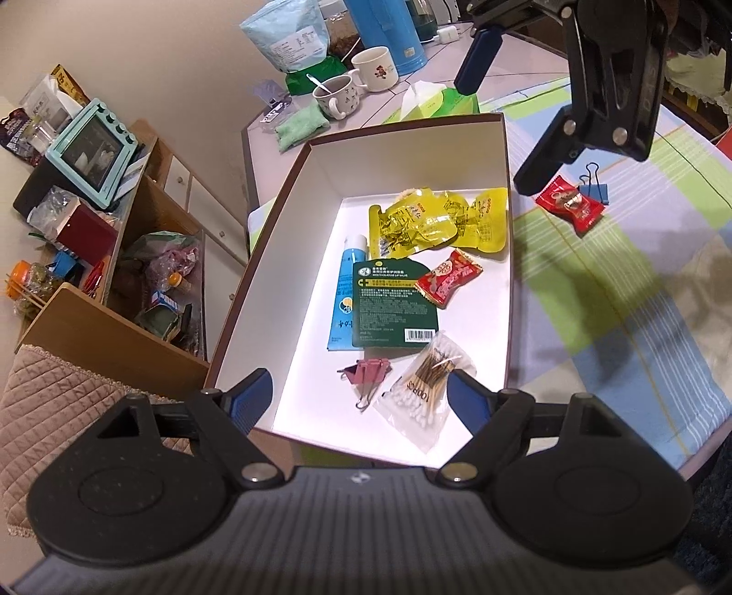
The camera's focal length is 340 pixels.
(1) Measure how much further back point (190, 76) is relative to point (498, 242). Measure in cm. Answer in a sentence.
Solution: How much farther point (190, 76) is than point (498, 242) from the camera: 65.0 cm.
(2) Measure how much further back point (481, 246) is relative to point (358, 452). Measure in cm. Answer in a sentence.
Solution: How much farther point (481, 246) is than point (358, 452) from the camera: 5.0 cm.
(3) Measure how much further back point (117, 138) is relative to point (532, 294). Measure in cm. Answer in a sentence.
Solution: How much farther point (117, 138) is than point (532, 294) from the camera: 61.8 cm.
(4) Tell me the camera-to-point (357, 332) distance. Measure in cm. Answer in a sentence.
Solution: From the viewpoint of this photo, point (357, 332) is 33.4 cm away.
